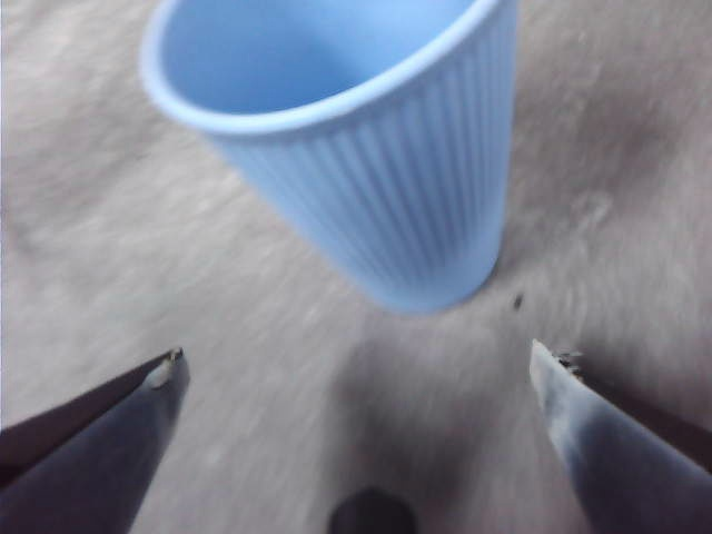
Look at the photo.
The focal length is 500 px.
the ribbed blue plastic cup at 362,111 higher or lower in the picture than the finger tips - higher
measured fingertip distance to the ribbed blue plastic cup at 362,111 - 72 millimetres
